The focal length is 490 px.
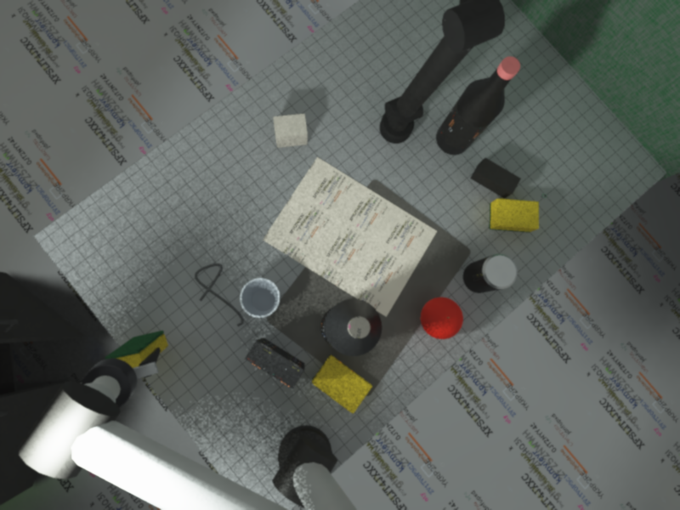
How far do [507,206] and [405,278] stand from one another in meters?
0.256

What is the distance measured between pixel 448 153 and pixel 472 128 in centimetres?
13.7

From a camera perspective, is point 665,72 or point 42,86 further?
point 42,86

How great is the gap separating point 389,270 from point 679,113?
64.9 centimetres

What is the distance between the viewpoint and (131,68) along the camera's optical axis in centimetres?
182.0

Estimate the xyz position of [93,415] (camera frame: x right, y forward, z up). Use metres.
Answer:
(-0.291, 0.578, -0.190)

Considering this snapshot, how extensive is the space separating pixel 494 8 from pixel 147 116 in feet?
4.971

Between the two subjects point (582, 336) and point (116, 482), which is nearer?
point (116, 482)

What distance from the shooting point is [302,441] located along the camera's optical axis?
2.668 ft

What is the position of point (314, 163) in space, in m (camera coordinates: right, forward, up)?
(-0.055, 1.028, 0.192)

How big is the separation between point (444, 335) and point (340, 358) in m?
0.211

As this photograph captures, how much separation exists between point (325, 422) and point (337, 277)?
285mm

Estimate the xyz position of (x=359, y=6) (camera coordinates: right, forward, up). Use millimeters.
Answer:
(43, 1088, 555)

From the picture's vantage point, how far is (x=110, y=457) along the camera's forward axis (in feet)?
1.859

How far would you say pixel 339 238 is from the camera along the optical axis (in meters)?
1.009

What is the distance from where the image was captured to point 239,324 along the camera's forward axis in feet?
3.170

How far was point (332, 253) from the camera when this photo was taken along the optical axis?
1.003 meters

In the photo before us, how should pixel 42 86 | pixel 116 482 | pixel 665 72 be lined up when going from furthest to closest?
pixel 42 86, pixel 665 72, pixel 116 482

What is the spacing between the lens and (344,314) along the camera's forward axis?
722 mm

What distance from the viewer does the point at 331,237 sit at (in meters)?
1.008

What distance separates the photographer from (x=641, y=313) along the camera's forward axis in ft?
5.985

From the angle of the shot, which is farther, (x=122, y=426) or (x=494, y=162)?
(x=494, y=162)

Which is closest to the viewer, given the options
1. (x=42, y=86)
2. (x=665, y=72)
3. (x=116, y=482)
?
(x=116, y=482)
